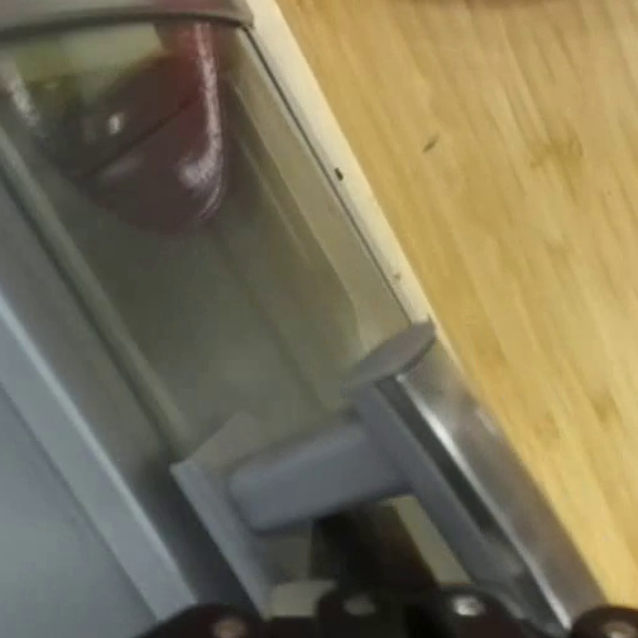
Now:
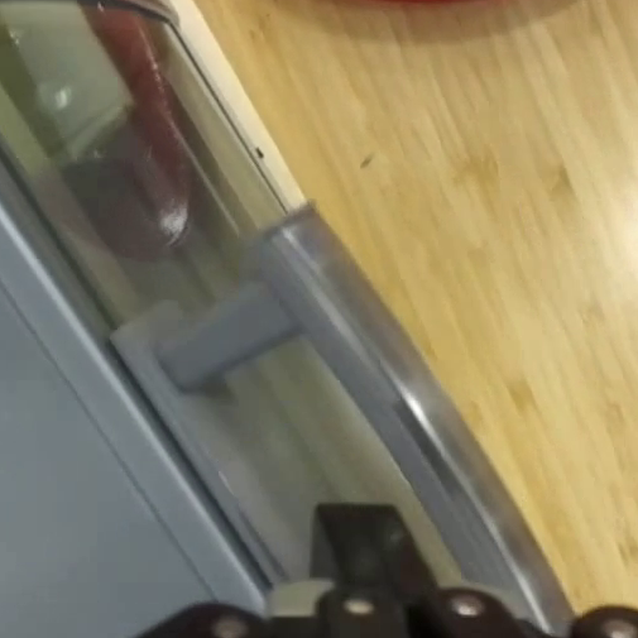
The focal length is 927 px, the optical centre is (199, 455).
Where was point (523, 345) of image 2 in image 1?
[608, 352]
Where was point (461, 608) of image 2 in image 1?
on the gripper
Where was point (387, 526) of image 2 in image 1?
on the gripper
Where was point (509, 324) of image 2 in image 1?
[592, 328]
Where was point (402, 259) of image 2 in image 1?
[470, 255]
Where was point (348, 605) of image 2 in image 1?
on the gripper
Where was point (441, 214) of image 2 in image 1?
[516, 204]
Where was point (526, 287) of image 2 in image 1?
[613, 287]
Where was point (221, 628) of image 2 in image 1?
on the gripper
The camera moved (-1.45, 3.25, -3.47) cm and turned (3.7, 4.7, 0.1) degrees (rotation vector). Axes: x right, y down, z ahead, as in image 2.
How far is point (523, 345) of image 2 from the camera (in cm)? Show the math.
Match in image 1: (608, 352)
Lens distortion: small
With the camera's turn undone = (608, 352) rotated by (-3.7, -4.7, -0.1) degrees = (518, 414)
Parallax in y = 414 − 345 = 69 px
Pixels from centre = 414 − 455 = -41 px
Depth = (focal length × move down − pixels from centre × move ahead) ÷ parallax = (927 × 3.25 − (-41) × (-3.47)) ÷ 69 = (3012.75 − 142.27) ÷ 69 = 2870.48 ÷ 69 = 41.6 cm
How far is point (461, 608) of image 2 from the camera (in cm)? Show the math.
Match in image 1: it moves with the camera, so can't triangulate
Depth by eye ≈ 12.7 cm
